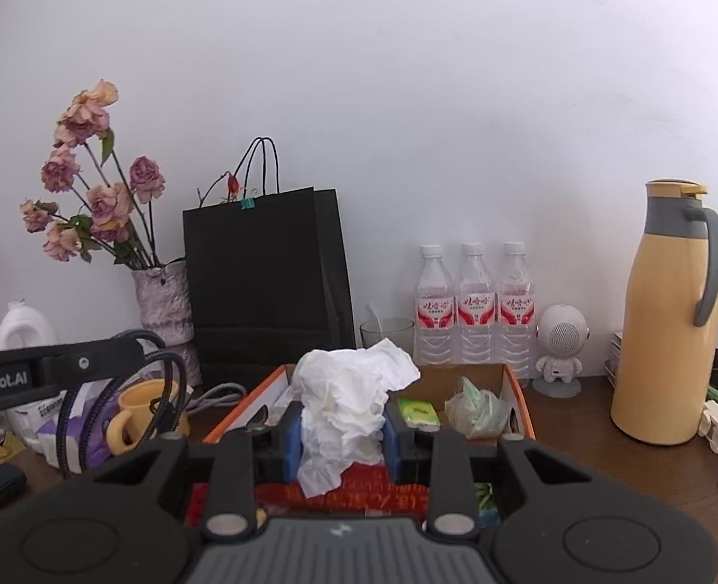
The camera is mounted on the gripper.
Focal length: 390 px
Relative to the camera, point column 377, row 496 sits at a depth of 31.8 centimetres.
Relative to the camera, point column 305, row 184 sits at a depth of 64.0 centimetres.
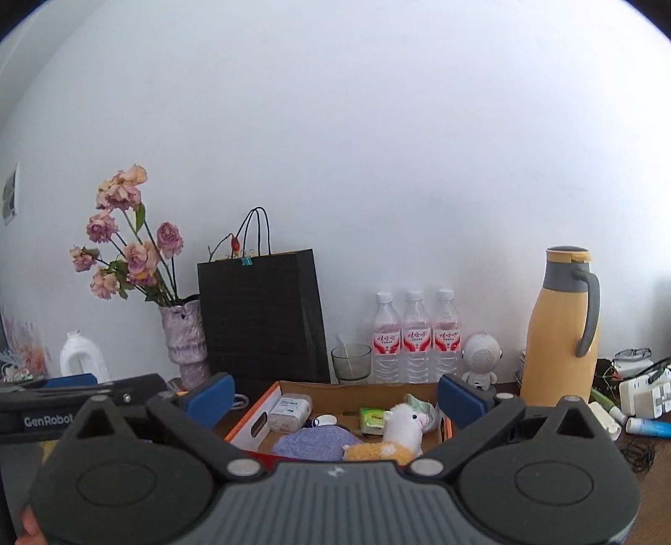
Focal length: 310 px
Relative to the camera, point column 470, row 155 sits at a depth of 55.7 centimetres.
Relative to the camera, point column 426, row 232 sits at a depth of 61.5 centimetres.
